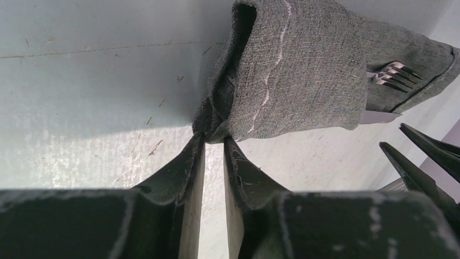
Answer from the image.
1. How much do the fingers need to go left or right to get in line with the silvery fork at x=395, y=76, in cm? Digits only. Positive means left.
-14.5
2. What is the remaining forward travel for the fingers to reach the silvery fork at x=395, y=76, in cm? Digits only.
7.4
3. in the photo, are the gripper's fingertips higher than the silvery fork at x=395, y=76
no
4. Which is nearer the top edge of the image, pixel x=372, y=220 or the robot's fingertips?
the robot's fingertips
